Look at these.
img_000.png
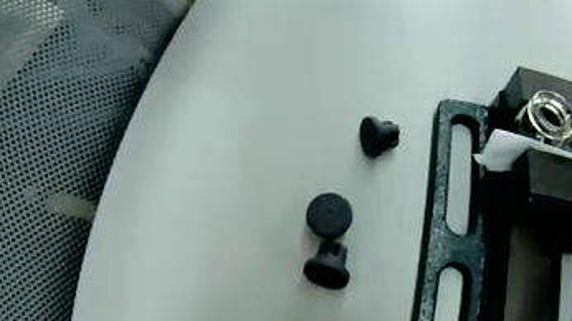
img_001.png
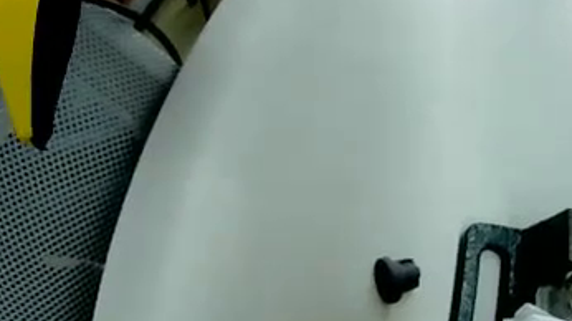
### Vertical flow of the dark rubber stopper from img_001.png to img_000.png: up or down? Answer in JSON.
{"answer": "up"}

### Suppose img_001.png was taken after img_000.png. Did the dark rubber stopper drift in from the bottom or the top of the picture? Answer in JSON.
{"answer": "the top"}

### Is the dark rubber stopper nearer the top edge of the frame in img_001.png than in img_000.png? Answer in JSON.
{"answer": "no"}

